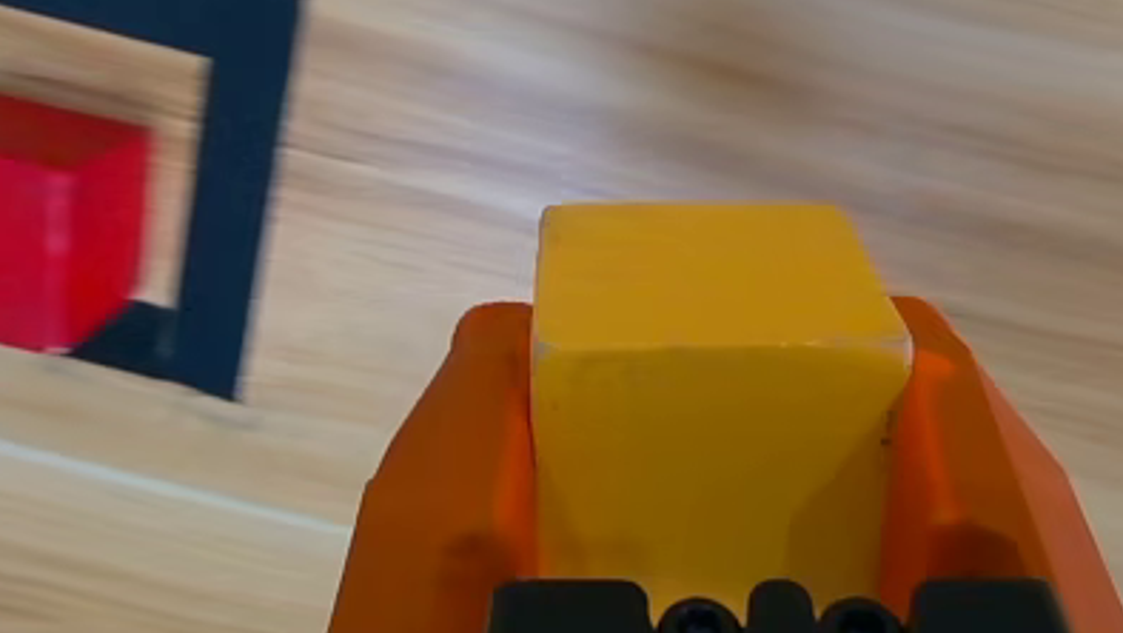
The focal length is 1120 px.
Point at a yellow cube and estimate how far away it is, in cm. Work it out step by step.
Position in the image: (719, 343)
Edge pixels: (534, 410), (890, 410)
Apparent size = 890 - 534 = 356 px
True size ≈ 3.9 cm
Depth = focal length × true size / apparent size = 1120 × 3.9 / 356 = 12.3 cm
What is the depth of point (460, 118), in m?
0.251
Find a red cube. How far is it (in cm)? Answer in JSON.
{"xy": [4, 206], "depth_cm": 21.9}
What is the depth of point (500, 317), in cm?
14.1
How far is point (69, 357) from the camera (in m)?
0.274
